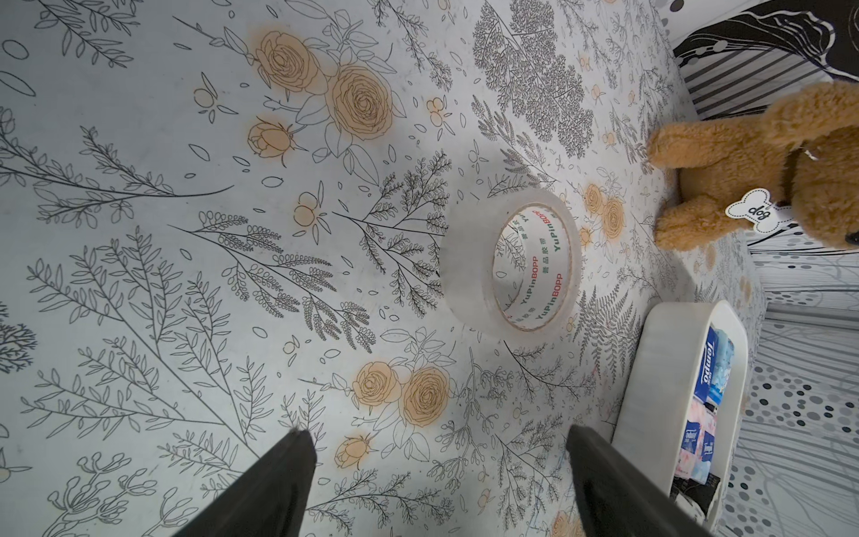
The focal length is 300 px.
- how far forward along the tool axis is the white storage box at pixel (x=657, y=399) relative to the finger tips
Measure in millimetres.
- 165 millimetres
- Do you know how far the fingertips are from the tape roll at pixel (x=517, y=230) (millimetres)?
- 188 millimetres
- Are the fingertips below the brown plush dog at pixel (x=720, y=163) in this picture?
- yes
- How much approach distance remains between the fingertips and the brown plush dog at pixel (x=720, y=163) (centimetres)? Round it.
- 28 centimetres
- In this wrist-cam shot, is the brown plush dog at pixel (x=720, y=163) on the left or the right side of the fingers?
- right
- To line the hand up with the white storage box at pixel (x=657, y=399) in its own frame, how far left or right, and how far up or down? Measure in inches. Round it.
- 9 inches right, 7 inches down
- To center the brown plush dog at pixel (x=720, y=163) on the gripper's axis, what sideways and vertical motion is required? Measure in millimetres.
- 308 millimetres right, 38 millimetres up
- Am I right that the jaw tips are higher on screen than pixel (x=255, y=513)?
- yes
